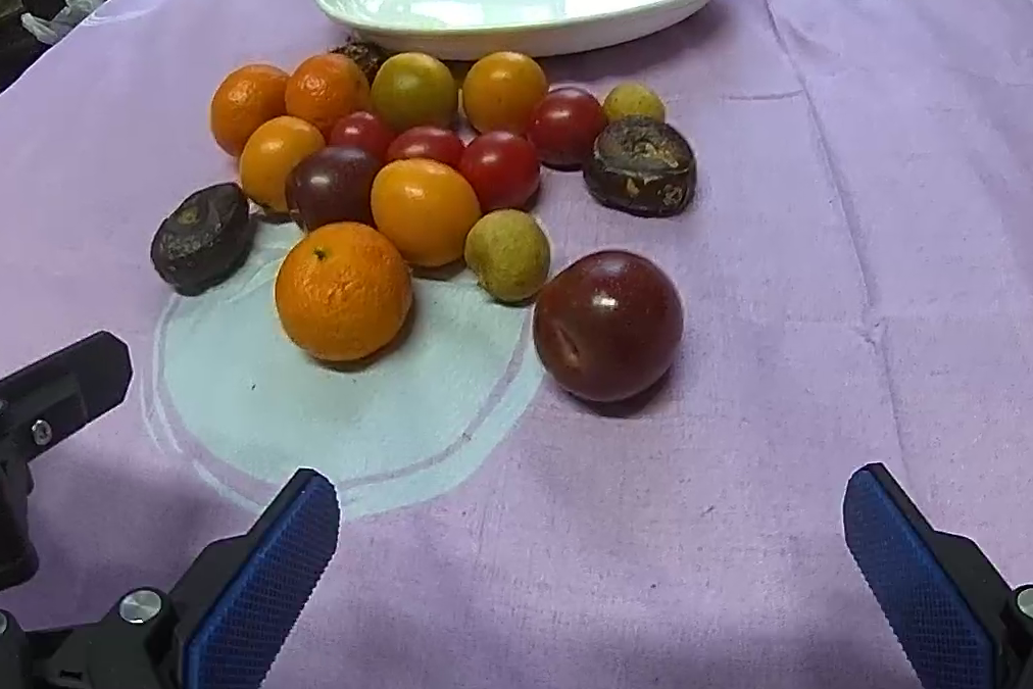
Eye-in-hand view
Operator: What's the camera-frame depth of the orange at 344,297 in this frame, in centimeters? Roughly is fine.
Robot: 17cm
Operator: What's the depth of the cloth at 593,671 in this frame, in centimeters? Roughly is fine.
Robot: 13cm
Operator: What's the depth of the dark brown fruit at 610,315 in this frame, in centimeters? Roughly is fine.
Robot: 16cm
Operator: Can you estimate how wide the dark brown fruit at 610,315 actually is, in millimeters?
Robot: 41mm
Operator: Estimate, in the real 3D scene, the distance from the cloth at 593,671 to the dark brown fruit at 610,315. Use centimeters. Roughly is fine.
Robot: 9cm
